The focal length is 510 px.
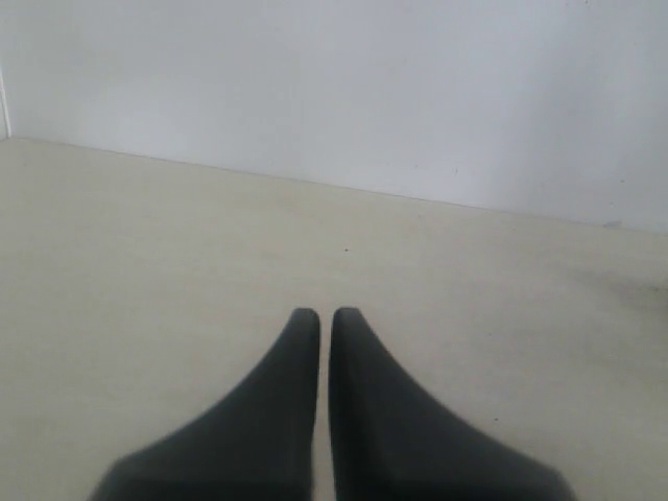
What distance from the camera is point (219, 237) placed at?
0.55 meters

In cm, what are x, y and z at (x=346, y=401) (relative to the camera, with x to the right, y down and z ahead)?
(0.2, 2.8, 8.4)

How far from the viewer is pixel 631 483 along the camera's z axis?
33.9 cm

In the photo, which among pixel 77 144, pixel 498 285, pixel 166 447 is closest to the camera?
pixel 166 447

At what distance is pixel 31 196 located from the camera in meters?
0.57

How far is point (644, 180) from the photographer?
0.67 metres

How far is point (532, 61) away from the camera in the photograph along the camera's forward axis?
60.5 centimetres

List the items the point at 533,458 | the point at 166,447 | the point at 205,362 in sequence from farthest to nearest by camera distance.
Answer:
the point at 205,362
the point at 533,458
the point at 166,447

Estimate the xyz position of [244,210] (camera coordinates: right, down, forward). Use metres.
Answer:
(-0.104, -0.020, 0.611)

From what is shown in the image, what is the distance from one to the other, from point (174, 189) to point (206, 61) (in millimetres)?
161

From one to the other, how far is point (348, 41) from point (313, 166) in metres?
0.17

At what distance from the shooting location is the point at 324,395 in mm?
114

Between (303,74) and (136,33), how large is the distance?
0.20 meters

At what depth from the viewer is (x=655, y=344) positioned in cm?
48.1

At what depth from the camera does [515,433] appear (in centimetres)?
36.3

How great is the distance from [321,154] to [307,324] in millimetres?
591

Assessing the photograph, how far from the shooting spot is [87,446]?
31.1cm

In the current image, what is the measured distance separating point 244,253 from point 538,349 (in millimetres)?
291

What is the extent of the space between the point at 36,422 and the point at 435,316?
1.047 ft

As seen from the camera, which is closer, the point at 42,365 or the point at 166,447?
the point at 166,447

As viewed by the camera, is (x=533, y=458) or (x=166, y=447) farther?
(x=533, y=458)

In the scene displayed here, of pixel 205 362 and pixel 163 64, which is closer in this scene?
pixel 205 362

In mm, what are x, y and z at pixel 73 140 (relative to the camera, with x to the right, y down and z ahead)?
(-350, -118, 702)
